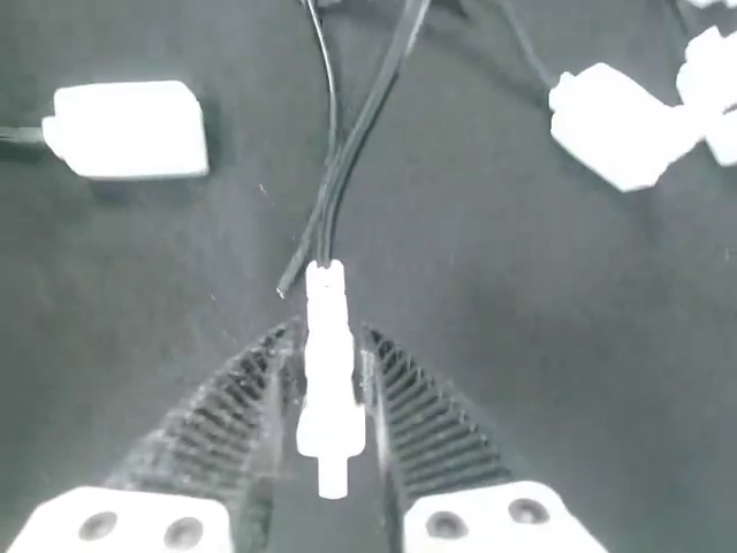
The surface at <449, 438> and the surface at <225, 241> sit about sixteen centimetres from each other.
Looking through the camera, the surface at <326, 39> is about twenty-three centimetres away.
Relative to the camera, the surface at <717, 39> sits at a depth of twenty-four centimetres.
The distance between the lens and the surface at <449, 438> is nine centimetres.
